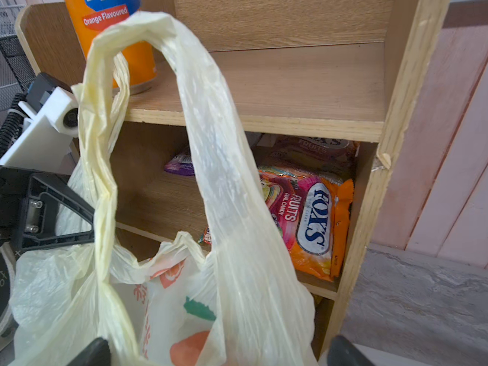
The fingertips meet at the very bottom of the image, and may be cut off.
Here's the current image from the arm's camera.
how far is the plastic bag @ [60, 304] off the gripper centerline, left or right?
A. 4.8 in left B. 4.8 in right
A. 4.8 in left

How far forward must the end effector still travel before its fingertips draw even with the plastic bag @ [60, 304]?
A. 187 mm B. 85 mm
B. 85 mm

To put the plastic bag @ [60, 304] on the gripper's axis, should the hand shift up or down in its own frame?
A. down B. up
A. down

